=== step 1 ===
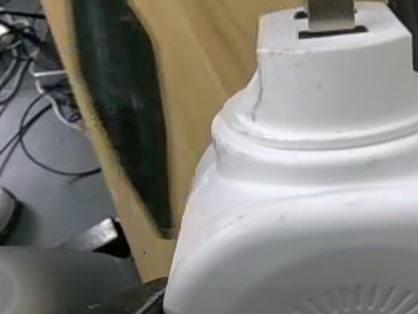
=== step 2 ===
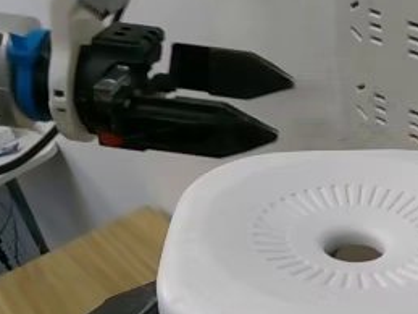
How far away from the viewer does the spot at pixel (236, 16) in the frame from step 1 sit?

about 19.0 inches

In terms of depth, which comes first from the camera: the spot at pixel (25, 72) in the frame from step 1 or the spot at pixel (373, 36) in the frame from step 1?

the spot at pixel (373, 36) in the frame from step 1

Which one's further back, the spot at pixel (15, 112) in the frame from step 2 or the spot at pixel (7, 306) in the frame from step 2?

the spot at pixel (7, 306) in the frame from step 2

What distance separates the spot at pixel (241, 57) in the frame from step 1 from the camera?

about 18.1 inches

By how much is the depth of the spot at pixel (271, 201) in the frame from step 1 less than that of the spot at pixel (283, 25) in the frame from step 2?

12.1 inches

